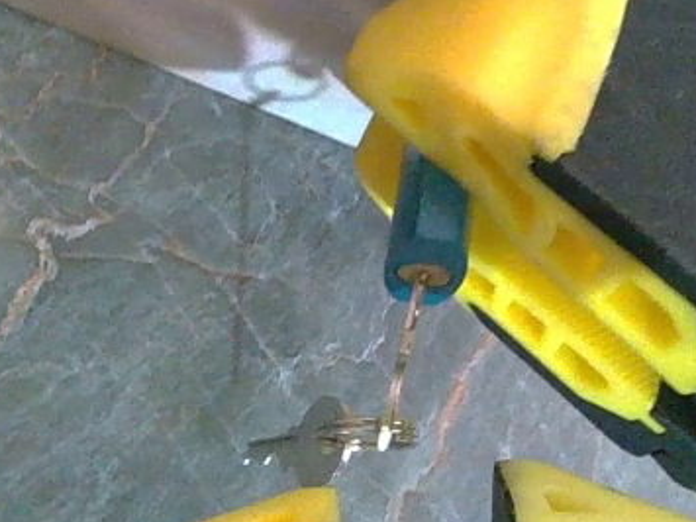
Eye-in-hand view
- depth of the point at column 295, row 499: 8.6 cm
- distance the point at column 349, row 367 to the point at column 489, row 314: 4.5 cm
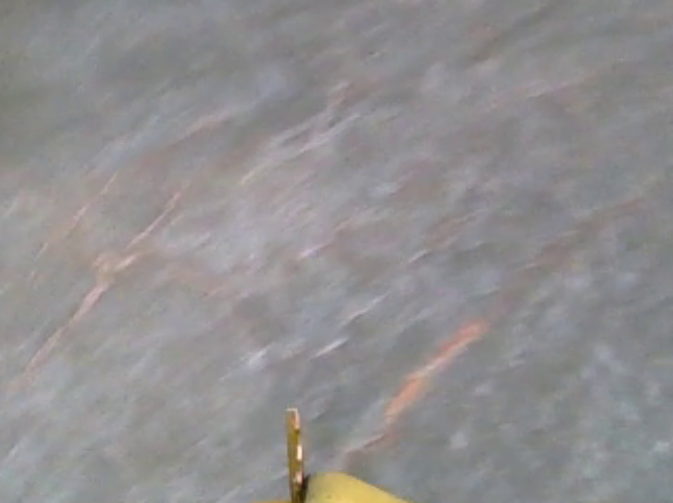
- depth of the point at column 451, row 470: 27.8 cm
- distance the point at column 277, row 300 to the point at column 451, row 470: 8.2 cm
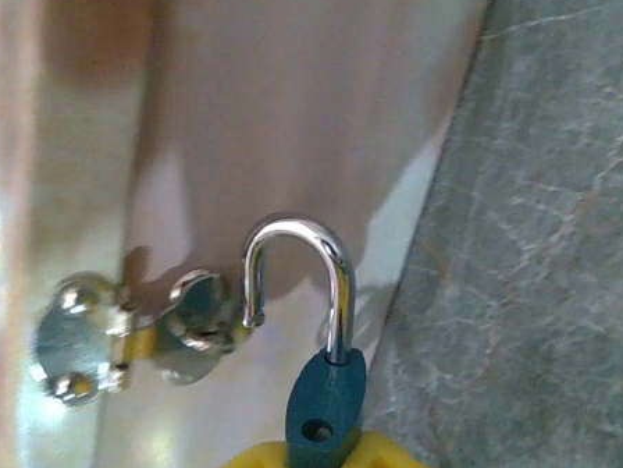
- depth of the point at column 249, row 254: 9.3 cm
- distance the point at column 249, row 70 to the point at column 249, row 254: 3.0 cm
